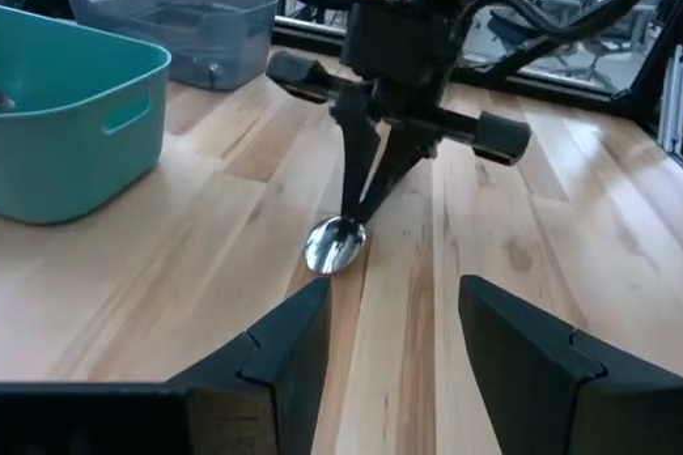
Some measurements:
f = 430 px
Quick one: gripper-relative move to the teal bin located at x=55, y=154, all three components in centimetres? Just the number. Count right and up and forward as positive.
Answer:
(-17.7, 1.3, 12.9)
